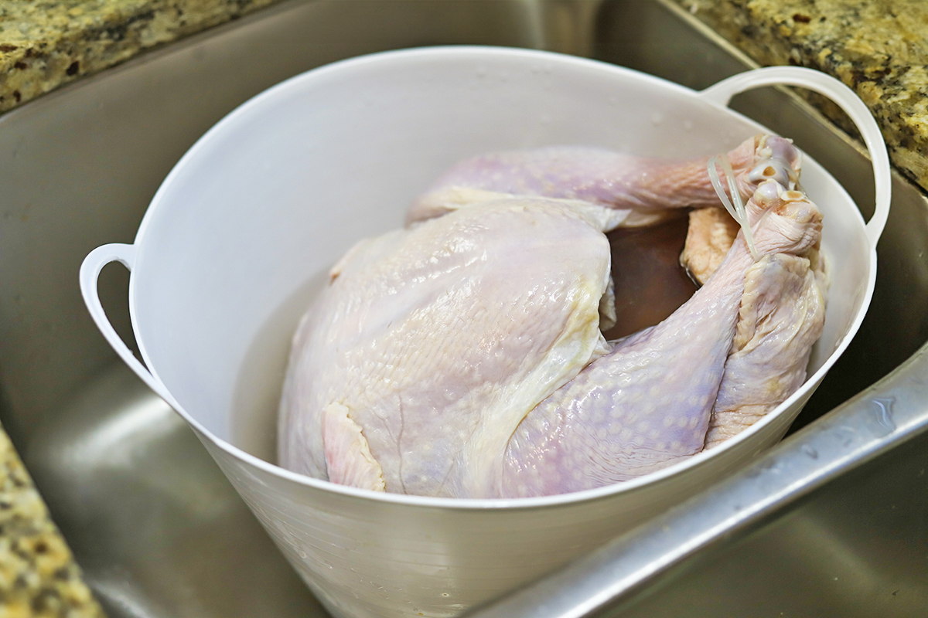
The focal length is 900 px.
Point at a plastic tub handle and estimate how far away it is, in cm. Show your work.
Location: (841, 102)
Endpoints: (756, 69), (890, 176)
Size in pixels = sqrt((890 - 756)**2 + (176 - 69)**2) = 171 px
Physical size ~ 11.1 cm
Distance = focal length * physical size / size in pixels = 900 * 11.1 / 171 = 58.4 cm
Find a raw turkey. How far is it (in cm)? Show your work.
Location: (530, 320)
Endpoints: (282, 405), (817, 254)
Size in pixels = sqrt((817 - 282)**2 + (405 - 254)**2) = 556 px
Physical size ~ 34.1 cm
Distance = focal length * physical size / size in pixels = 900 * 34.1 / 556 = 55.2 cm
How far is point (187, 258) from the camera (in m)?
0.64
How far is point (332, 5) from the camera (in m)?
0.74
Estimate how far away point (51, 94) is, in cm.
63.5
